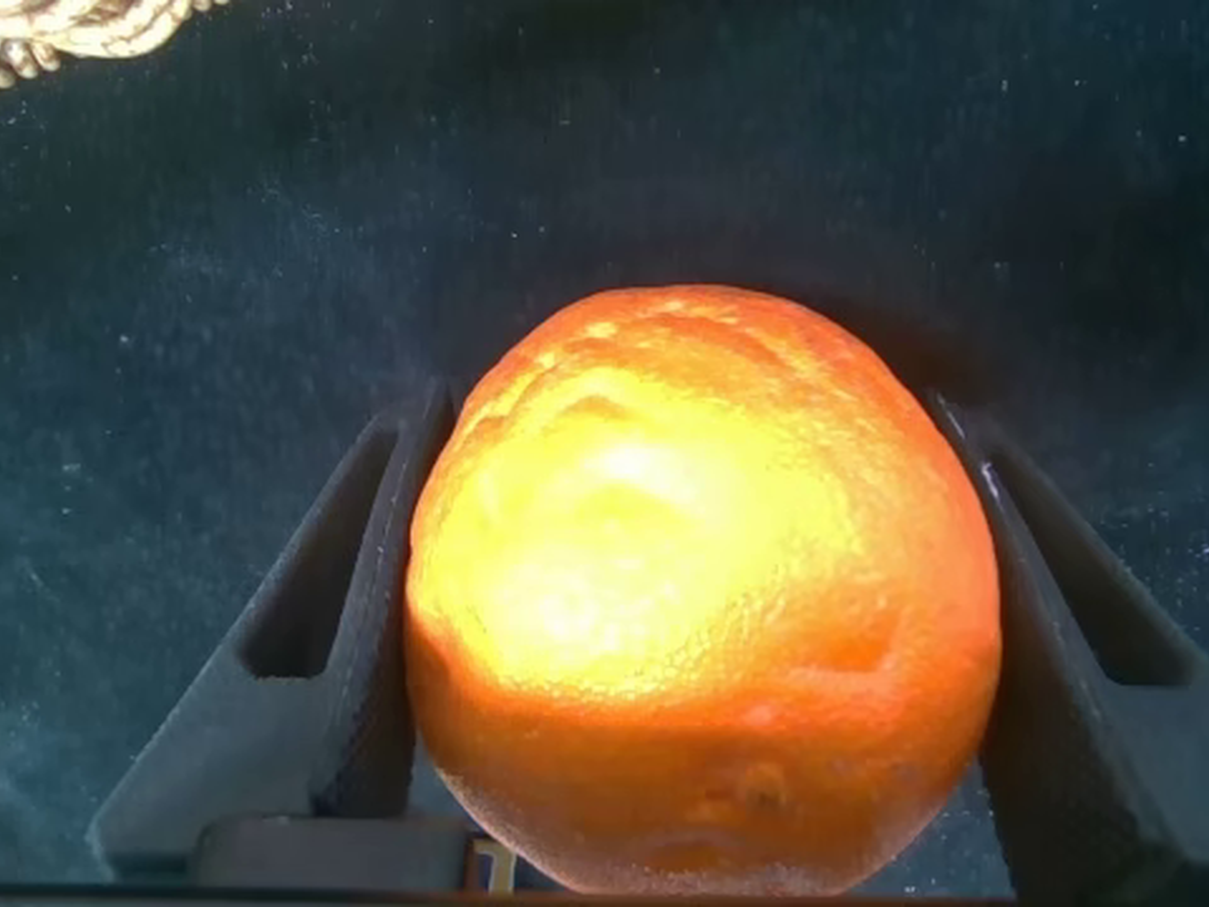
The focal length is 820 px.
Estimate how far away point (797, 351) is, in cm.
9.0
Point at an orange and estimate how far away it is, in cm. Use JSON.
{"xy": [706, 583], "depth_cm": 7.4}
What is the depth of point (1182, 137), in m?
0.108
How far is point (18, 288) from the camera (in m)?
0.114
